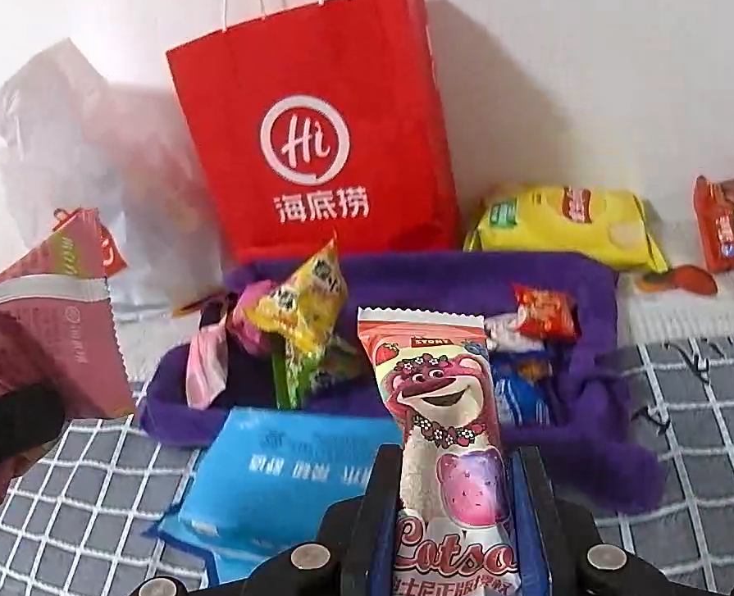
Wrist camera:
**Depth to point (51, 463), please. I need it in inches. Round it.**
15 in

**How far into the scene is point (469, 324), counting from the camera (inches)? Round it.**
6 in

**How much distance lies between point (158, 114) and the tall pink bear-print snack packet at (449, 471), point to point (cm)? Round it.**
56 cm

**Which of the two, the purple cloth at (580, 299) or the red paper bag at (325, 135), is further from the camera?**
The red paper bag

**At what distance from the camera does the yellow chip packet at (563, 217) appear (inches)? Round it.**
17 in

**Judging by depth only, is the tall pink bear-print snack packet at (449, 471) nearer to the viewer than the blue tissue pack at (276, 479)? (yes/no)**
Yes

